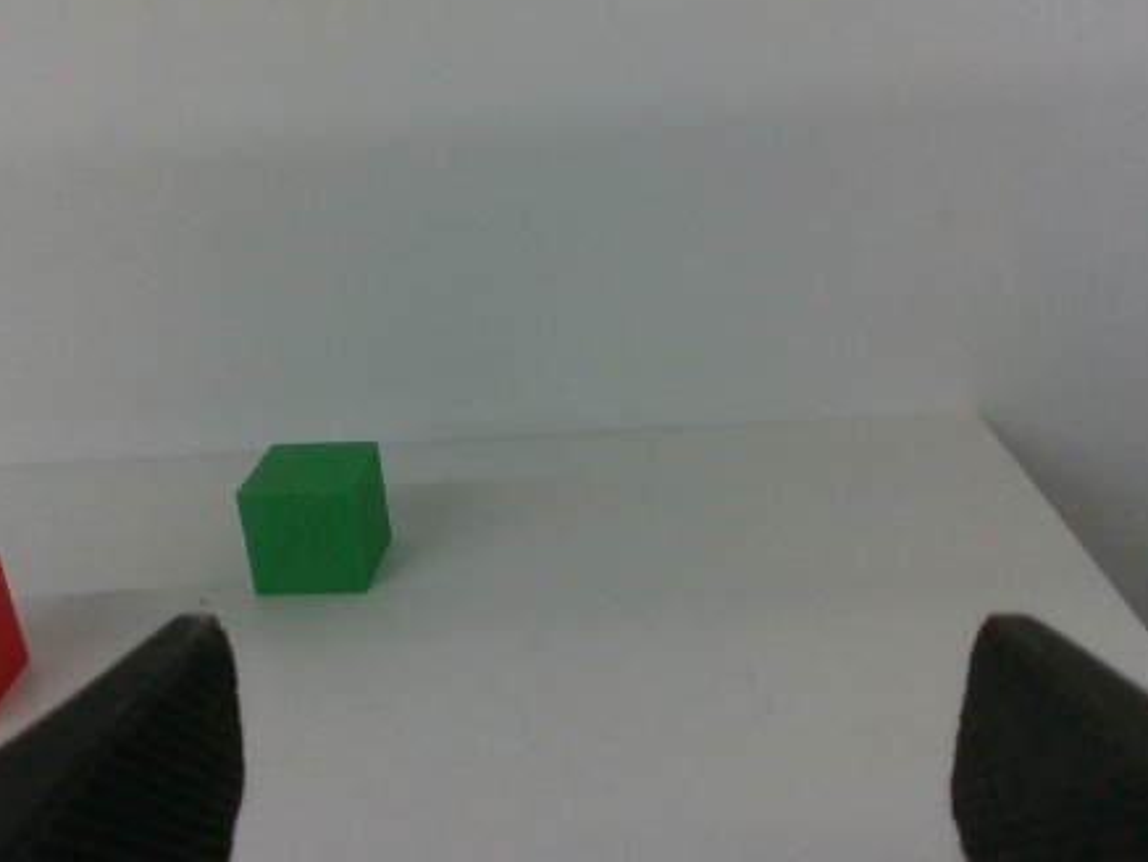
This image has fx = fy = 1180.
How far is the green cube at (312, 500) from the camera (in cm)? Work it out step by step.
True size ≈ 6.8 cm
Endpoints: (310, 446), (317, 593)
Size in pixels = √((317 - 310)² + (593 - 446)²) = 147 px
Distance = focal length × true size / size in pixels = 1180 × 6.8 / 147 = 54.6 cm
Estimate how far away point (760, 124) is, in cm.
60.1
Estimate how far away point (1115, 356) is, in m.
0.645
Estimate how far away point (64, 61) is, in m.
0.597
